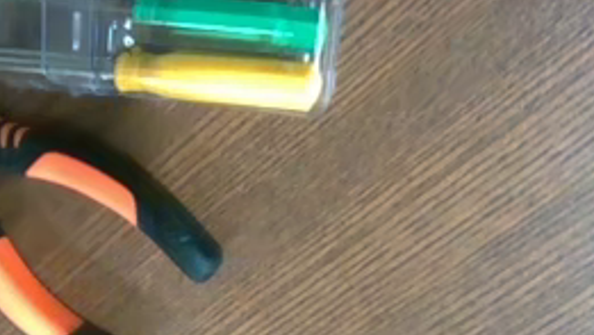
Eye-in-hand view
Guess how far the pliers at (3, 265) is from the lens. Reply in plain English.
That's 22.4 centimetres.
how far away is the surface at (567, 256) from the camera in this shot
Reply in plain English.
Roughly 21.5 centimetres from the viewpoint.
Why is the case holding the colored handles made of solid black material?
The case isn't black; it is clear and see-through.
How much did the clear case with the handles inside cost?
I can't tell from the photo.
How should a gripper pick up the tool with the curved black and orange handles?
Close the gripper firmly across one of its padded handles and lift it slowly so it doesn't swing.
